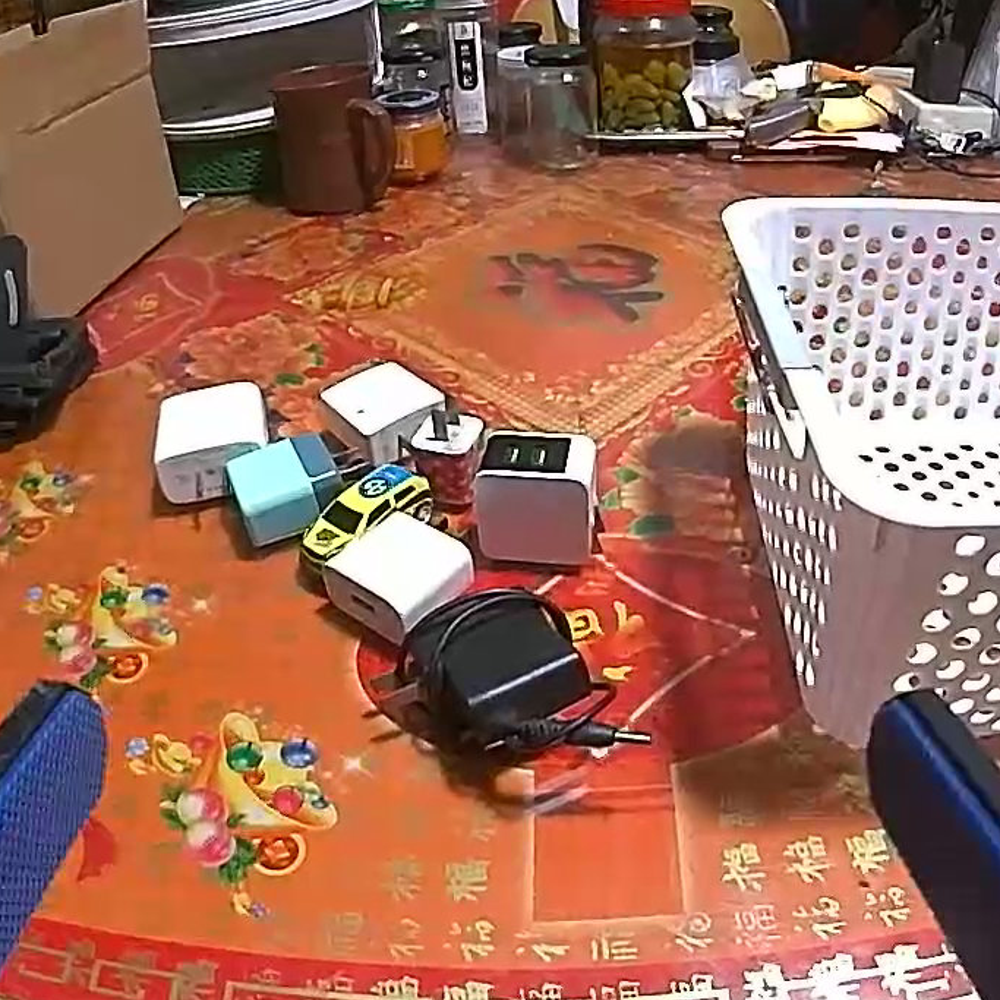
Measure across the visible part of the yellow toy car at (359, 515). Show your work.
True size ≈ 6.1 cm
Edges: (301, 544), (428, 483)
Size in the image = √((428 − 301)² + (544 − 483)²) = 141 px
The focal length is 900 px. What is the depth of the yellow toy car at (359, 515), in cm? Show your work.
Distance = focal length × true size ÷ size in the image = 900 × 6.1 ÷ 141 = 38.9 cm
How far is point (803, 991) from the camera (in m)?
0.22
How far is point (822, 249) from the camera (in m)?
0.37
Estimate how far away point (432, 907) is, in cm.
25.2
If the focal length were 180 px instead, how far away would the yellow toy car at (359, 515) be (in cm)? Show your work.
Distance = focal length × true size ÷ size in the image = 180 × 6.1 ÷ 141 = 7.8 cm
